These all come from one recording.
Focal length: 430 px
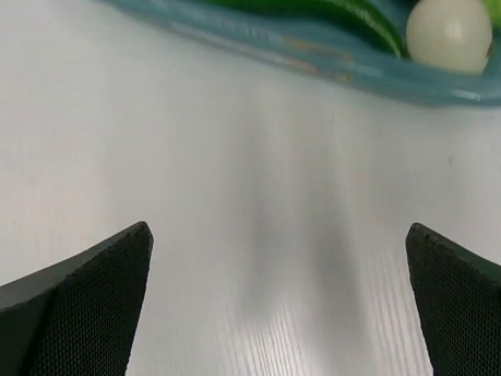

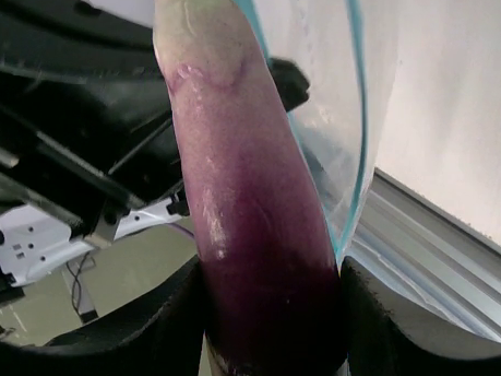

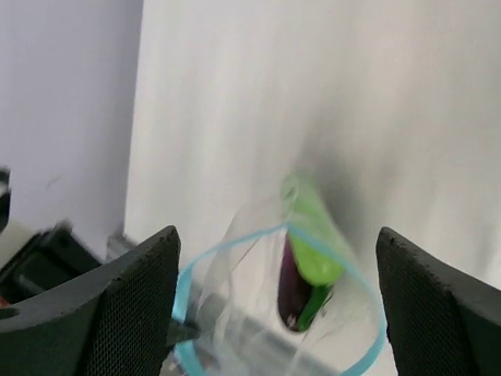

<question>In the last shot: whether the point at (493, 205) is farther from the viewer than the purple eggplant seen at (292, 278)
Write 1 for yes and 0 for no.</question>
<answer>0</answer>
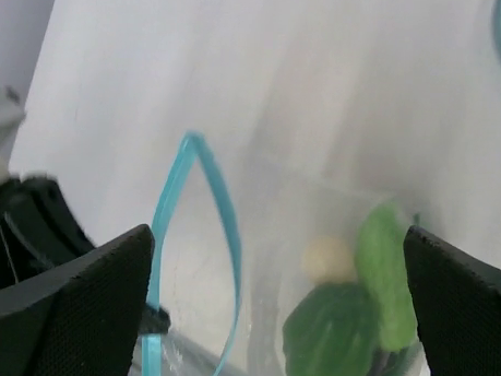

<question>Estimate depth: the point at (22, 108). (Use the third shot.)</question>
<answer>~75.2cm</answer>
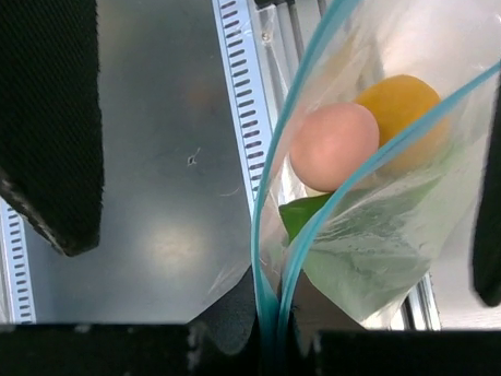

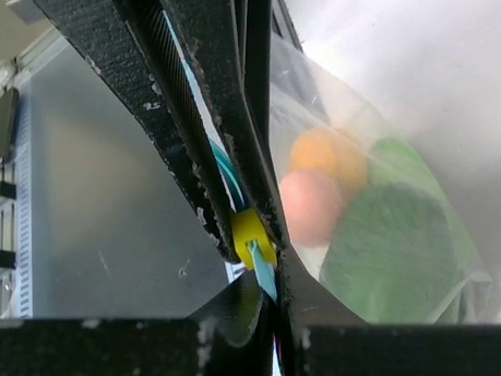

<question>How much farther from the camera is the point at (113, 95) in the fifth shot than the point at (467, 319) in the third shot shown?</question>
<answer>44.3cm</answer>
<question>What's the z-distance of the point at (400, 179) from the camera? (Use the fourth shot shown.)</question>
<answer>~42.0cm</answer>
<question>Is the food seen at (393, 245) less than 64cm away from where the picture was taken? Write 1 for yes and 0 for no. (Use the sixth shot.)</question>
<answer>1</answer>
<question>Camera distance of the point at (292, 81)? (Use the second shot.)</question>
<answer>~16.6cm</answer>
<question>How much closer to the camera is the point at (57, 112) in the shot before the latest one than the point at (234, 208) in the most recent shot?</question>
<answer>4.9cm</answer>
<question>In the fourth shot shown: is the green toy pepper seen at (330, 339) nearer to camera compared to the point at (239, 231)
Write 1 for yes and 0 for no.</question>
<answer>1</answer>
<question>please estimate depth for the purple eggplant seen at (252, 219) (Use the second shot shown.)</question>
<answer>~12.1cm</answer>
